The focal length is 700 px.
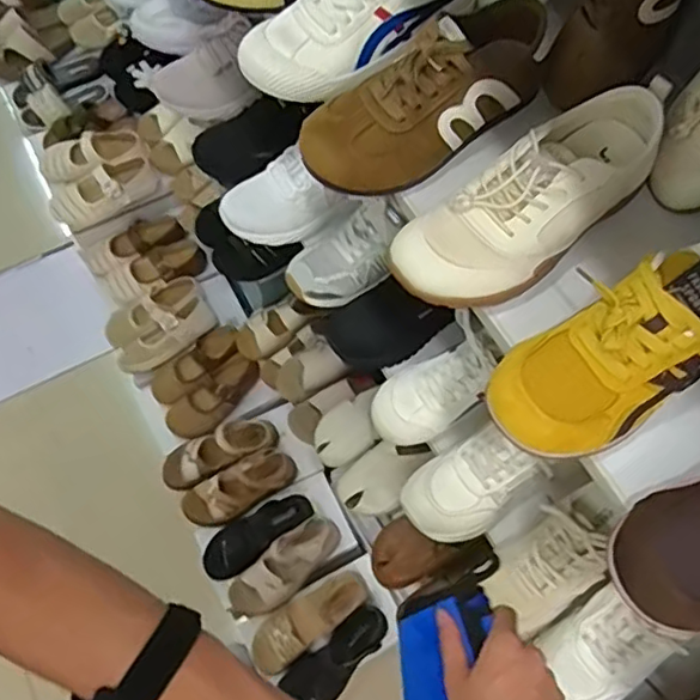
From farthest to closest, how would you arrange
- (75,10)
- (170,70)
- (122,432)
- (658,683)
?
(75,10)
(122,432)
(170,70)
(658,683)

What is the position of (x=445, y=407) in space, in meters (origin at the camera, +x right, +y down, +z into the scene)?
(0.113, 0.068, 0.817)

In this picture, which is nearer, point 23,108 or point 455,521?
point 455,521

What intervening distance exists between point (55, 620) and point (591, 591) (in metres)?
0.563

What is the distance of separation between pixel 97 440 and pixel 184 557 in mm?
353

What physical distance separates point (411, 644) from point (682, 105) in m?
0.498

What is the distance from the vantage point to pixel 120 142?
66.61 inches

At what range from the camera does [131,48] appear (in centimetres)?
175.8

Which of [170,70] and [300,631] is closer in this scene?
[170,70]

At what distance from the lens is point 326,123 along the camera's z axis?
1.867 ft

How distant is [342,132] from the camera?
1.859 ft

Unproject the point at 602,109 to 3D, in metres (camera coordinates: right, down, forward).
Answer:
(0.203, -0.193, 0.554)

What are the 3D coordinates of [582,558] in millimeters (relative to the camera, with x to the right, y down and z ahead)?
(239, 214, 715)

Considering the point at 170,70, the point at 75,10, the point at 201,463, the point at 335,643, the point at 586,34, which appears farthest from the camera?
the point at 75,10

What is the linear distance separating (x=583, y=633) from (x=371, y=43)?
0.608 meters

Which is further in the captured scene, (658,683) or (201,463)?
(201,463)

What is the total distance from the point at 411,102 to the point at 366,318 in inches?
13.45

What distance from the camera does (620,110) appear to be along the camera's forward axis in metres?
0.551

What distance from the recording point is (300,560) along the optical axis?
1.406 m

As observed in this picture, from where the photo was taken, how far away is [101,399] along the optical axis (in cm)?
169.3

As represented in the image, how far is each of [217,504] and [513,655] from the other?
1033 millimetres

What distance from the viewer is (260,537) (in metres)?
1.462

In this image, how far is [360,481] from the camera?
3.704 feet
